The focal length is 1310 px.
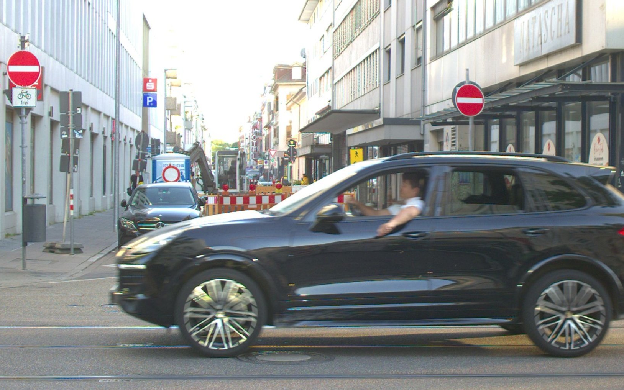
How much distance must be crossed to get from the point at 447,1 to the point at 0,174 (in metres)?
17.0

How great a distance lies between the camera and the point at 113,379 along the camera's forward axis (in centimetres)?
978

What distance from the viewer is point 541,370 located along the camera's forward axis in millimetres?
10409

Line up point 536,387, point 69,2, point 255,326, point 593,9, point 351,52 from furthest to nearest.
1. point 351,52
2. point 69,2
3. point 593,9
4. point 255,326
5. point 536,387

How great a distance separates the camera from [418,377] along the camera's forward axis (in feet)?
32.5

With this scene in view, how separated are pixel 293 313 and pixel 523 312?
1913 millimetres

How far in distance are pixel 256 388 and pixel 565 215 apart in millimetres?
3394

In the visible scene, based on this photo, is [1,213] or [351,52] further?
[351,52]

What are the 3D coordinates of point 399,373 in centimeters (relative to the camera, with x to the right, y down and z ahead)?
(68, 137, 1013)

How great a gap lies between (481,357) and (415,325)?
640mm

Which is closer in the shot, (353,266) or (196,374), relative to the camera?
(196,374)

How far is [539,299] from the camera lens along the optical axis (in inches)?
430

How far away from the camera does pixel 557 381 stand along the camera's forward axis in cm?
976

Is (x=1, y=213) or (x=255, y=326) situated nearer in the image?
(x=255, y=326)

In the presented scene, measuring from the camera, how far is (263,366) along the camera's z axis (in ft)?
34.4

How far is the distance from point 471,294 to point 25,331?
4.35 m

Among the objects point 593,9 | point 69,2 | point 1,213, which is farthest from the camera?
point 69,2

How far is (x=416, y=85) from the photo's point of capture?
155 ft

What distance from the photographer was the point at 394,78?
54.0m

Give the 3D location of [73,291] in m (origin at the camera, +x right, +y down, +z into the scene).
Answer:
(-3.14, 1.26, 17.26)

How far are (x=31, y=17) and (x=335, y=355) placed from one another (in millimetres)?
22030

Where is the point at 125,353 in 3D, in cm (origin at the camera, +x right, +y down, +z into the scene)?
(-158, 133, 1111)

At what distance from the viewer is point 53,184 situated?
3623 cm
